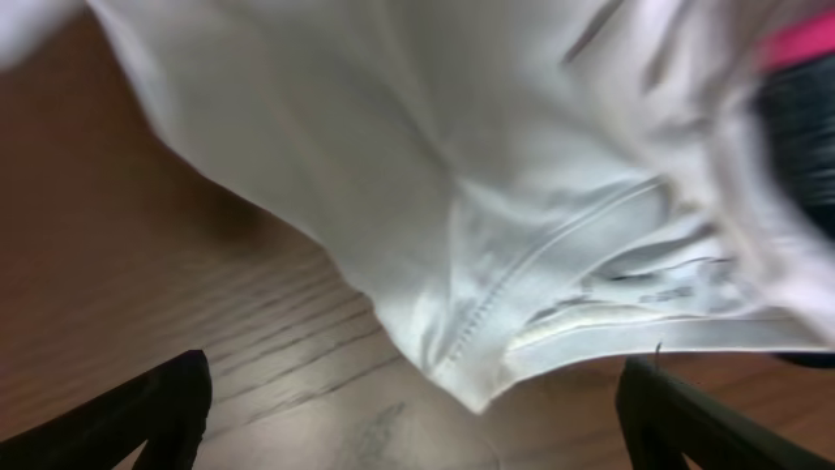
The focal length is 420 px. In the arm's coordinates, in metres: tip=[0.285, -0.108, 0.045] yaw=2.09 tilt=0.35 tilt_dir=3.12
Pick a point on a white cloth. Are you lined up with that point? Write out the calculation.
White cloth: pixel (502, 145)
Where the gripper would land: (384, 311)
Gap right in the image ≈ 0.039 m
Gap up in the image ≈ 0.057 m
Image right, in the arm's axes = (cos(yaw), sin(yaw)) = (cos(2.09), sin(2.09)) = (-0.496, 0.868)
Image up, in the arm's axes = (-sin(yaw), cos(yaw)) = (-0.868, -0.496)
Move = gap right · image right + gap up · image up = 0.039 · (-0.496, 0.868) + 0.057 · (-0.868, -0.496) = (-0.069, 0.006) m
New position = tip + move = (0.285, -0.108) + (-0.069, 0.006) = (0.216, -0.102) m
Length of the move = √((-0.069)² + 0.006²) = 0.069 m
Lined up (within 0.02 m)? 0.069 ≥ 0.02, so no
